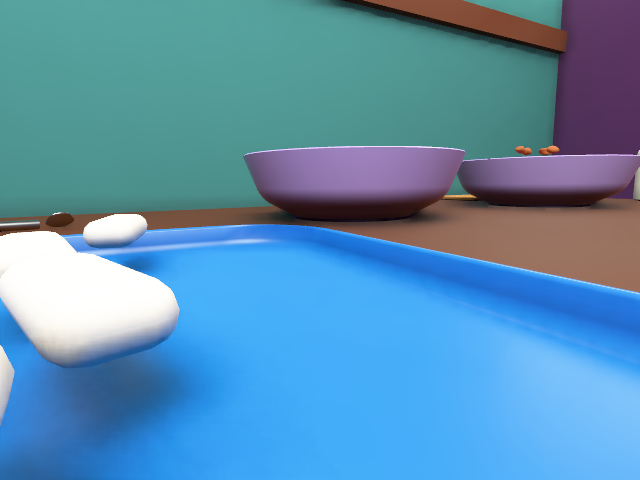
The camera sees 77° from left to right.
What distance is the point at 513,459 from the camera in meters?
0.068

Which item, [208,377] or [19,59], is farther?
[19,59]

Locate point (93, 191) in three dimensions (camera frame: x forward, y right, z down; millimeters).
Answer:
(792, -450, -96)

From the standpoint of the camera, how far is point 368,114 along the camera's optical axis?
1090 millimetres

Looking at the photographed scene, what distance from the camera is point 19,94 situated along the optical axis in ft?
2.355

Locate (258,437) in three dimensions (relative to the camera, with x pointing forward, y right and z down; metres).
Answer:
(0.075, -0.012, 0.037)

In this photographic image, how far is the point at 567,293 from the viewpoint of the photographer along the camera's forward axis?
124 millimetres

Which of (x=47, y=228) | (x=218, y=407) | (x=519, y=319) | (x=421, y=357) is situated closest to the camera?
(x=218, y=407)

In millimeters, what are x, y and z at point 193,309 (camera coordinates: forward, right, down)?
(152, -48, 26)

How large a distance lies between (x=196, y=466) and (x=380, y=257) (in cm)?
15.7

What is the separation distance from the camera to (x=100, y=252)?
26.0cm

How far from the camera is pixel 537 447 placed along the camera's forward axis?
71mm

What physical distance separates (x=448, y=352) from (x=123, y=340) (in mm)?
83

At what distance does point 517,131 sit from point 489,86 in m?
0.208

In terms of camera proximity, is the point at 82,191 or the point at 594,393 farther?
the point at 82,191

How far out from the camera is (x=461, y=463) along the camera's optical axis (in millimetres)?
67

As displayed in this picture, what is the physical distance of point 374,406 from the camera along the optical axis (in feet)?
0.278

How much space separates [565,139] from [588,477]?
1.700 metres

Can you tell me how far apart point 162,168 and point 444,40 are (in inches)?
35.50

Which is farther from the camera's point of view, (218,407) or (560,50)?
(560,50)

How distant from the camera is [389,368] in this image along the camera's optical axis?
102 millimetres

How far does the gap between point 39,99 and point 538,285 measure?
34.78 inches

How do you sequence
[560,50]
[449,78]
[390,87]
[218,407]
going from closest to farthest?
[218,407] → [390,87] → [449,78] → [560,50]
